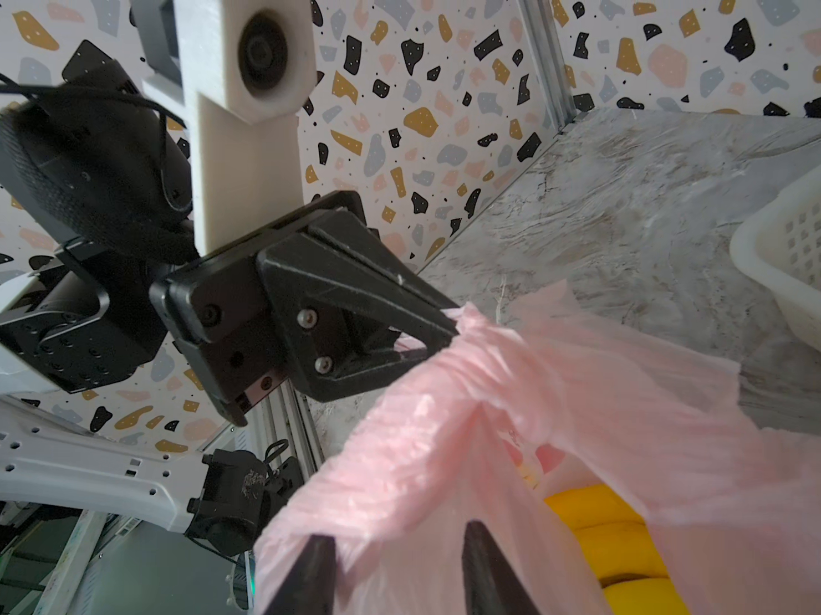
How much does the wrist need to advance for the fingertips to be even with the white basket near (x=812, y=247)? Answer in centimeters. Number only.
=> 22.3
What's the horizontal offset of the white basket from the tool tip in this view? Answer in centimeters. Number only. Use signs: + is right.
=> 31.6
